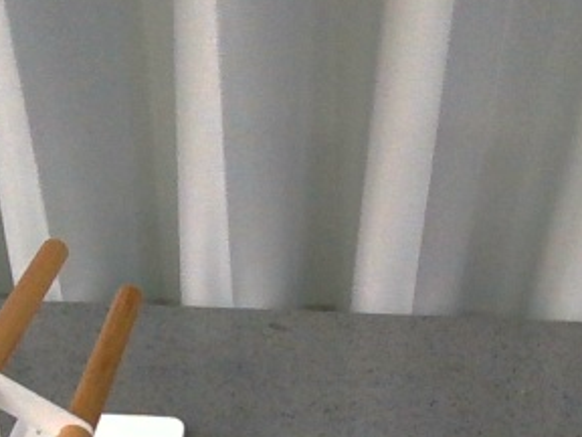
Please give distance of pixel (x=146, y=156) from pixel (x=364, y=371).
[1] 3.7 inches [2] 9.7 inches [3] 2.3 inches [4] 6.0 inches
[2]
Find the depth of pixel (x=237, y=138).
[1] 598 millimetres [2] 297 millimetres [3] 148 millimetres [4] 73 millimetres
[1]
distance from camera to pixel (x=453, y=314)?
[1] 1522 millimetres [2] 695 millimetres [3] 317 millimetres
[2]
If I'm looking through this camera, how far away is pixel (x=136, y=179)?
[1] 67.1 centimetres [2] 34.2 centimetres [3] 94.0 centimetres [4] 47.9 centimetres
[1]
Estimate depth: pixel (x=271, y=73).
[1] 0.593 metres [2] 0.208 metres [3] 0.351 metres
[1]
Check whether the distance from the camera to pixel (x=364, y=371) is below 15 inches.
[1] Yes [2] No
[2]
